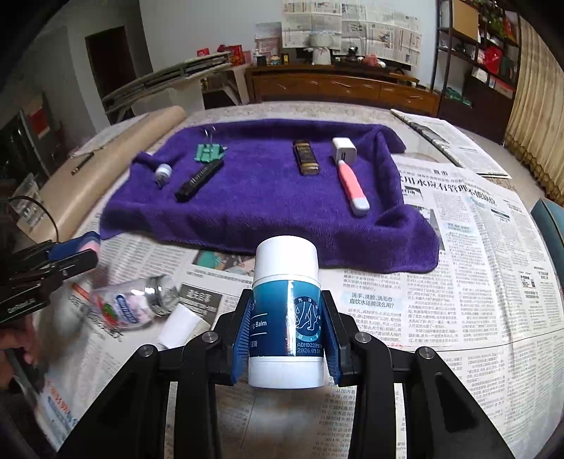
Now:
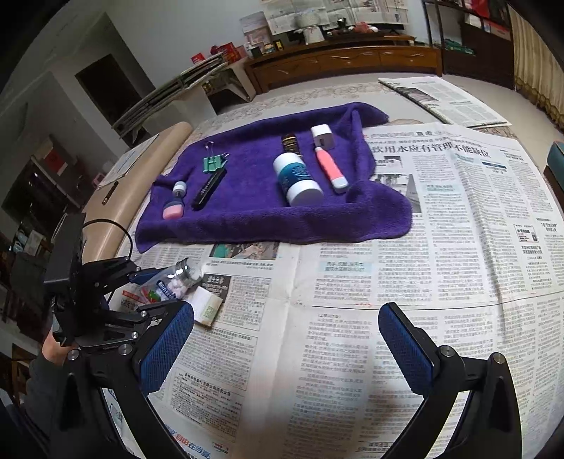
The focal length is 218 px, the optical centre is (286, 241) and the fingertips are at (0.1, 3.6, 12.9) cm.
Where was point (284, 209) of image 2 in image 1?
[314, 220]
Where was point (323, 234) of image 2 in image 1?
[349, 260]
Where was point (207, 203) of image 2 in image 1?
[195, 196]
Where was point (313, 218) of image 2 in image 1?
[348, 238]
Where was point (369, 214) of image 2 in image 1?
[406, 244]
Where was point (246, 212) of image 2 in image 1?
[260, 214]
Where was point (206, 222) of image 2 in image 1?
[198, 218]
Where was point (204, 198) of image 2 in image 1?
[193, 189]
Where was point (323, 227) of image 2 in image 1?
[355, 251]
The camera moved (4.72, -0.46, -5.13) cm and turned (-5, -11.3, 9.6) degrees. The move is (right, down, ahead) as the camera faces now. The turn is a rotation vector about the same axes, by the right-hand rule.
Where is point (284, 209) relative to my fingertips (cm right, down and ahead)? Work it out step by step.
Match in image 1: (314, 220)
Lens distortion: small
Without the rotation = (314, 220) rotated by (5, 11.3, -9.6) degrees = (354, 191)
Parallax in x = 354 - 284 = 70 px
Pixels from centre = 354 - 286 = 68 px
Depth = (focal length × move right - pixels from centre × move ahead) / parallax = (218 × 4.72 - 68 × (-5.13)) / 70 = (1028.96 - (-348.84)) / 70 = 1377.8 / 70 = 19.7 cm
Right of the camera = (x - centre x) × depth / focal length = (284 - 286) × 19.7 / 218 = -0.2 cm
Down from the camera = (y - centre y) × depth / focal length = (209 - 241) × 19.7 / 218 = -2.9 cm
From the fingertips = (right, down, depth) - fingertips = (-0.2, -2.9, 19.7) - (0.1, 3.6, 12.9) = (-0.3, -6.5, 6.8) cm
Between the fingers? no
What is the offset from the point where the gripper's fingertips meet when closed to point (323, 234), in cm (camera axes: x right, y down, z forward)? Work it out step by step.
Match in image 1: (349, 260)
Lens distortion: small
Without the rotation = (349, 260) rotated by (5, 11.3, -9.6) degrees = (400, 226)
Parallax in x = 400 - 323 = 77 px
Pixels from centre = 400 - 286 = 114 px
Depth = (focal length × move right - pixels from centre × move ahead) / parallax = (218 × 4.72 - 114 × (-5.13)) / 77 = (1028.96 - (-584.82)) / 77 = 1613.78 / 77 = 21.0 cm
Right of the camera = (x - centre x) × depth / focal length = (323 - 286) × 21.0 / 218 = 3.6 cm
Down from the camera = (y - centre y) × depth / focal length = (234 - 241) × 21.0 / 218 = -0.7 cm
From the fingertips = (right, down, depth) - fingertips = (3.6, -0.7, 21.0) - (0.1, 3.6, 12.9) = (3.5, -4.3, 8.1) cm
Between the fingers? no
